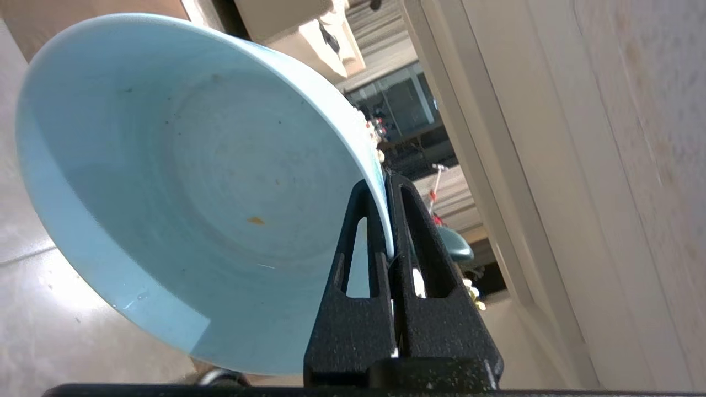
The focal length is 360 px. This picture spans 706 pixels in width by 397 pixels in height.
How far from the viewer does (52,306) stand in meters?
0.69

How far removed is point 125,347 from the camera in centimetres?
80.5

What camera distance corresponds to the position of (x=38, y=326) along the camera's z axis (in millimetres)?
653

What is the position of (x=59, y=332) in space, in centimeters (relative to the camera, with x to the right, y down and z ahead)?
(-57.6, 25.5, 68.3)

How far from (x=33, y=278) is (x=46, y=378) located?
189 mm

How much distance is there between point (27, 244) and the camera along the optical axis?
27.23 inches

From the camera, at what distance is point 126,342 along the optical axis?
81.1 centimetres

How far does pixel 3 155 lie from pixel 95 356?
0.45m

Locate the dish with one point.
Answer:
(192,192)

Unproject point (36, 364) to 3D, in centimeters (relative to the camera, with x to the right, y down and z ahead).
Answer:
(-57.0, 29.1, 62.8)

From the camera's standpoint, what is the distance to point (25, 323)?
24.98 inches

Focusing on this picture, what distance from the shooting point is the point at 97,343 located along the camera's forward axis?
747mm

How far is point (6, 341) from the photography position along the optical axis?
1.972ft
